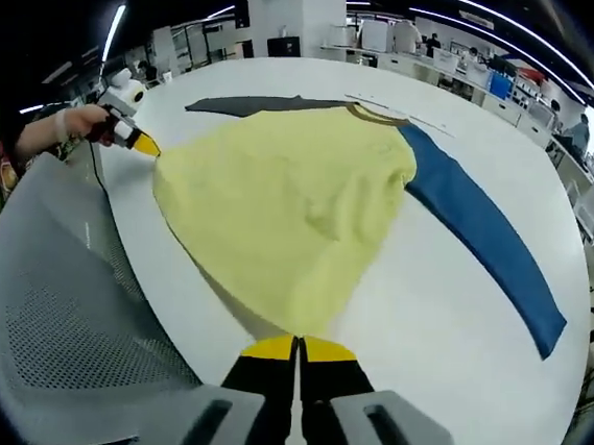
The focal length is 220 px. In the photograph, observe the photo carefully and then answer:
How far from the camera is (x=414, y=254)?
0.189 meters

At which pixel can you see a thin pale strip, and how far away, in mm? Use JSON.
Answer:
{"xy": [408, 115], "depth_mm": 420}

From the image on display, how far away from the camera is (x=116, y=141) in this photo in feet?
0.851

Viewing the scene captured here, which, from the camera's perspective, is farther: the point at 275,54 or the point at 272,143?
the point at 275,54

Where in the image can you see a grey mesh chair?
[53,311]

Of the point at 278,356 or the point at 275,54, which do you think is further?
the point at 275,54

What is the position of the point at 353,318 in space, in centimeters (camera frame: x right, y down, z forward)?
(4.4, 7.4, 15.5)

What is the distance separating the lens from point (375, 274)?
179 mm

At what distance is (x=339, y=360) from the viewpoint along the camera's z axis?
75mm

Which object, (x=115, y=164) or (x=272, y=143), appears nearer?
(x=272, y=143)

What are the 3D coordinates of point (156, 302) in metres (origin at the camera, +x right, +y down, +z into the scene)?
(-0.133, 0.074, 0.166)

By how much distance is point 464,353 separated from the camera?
12.0 cm

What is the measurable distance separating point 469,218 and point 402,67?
91.70 inches

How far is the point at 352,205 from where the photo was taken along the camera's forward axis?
227 millimetres

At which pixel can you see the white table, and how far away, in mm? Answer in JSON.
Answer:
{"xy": [450, 311], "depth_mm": 148}

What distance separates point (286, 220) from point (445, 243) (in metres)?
0.172

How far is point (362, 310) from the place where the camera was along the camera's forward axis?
0.159 meters

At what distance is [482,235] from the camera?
19.7 centimetres

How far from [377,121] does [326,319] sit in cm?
37.3

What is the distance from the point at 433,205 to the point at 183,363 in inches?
11.96
